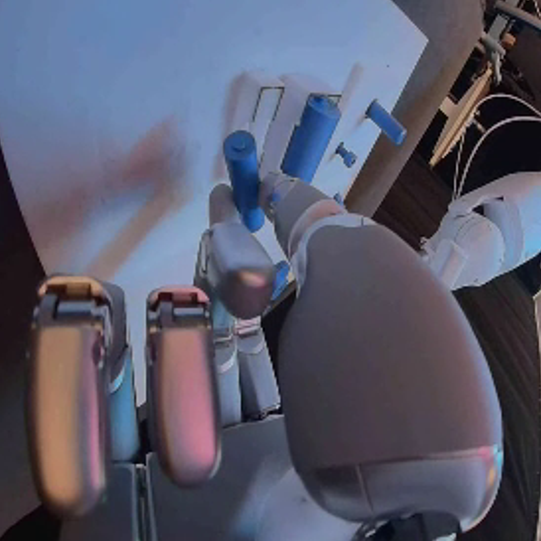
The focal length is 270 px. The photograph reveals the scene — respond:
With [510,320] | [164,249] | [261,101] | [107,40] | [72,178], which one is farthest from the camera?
[510,320]

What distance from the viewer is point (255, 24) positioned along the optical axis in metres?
0.106

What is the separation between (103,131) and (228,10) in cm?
6.6

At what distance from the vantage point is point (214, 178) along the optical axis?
159mm

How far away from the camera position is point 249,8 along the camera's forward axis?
9.8 cm

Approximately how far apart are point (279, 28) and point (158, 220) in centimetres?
10.8

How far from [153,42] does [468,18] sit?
529mm

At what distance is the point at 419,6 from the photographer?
0.614 feet

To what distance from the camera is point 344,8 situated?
0.438ft

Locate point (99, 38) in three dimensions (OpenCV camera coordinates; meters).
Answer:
(-0.059, -0.063, 0.066)

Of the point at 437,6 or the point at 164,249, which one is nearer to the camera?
the point at 164,249

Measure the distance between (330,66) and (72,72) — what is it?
161 millimetres

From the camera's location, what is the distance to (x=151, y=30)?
0.077 meters

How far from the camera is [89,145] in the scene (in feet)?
0.287

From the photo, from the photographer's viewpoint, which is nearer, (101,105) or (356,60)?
(101,105)

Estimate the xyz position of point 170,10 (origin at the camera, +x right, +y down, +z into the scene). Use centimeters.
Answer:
(-3.8, -7.8, 7.7)

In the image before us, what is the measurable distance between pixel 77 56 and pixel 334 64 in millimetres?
163

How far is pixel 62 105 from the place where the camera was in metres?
0.070

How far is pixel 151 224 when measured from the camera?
14.2cm

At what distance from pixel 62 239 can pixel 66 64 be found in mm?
65

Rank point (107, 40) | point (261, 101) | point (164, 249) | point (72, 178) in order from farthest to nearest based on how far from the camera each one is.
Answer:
point (164, 249) > point (261, 101) > point (72, 178) > point (107, 40)

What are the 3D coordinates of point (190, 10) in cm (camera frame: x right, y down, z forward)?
(-3.2, -8.1, 8.2)

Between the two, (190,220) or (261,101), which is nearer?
(261,101)
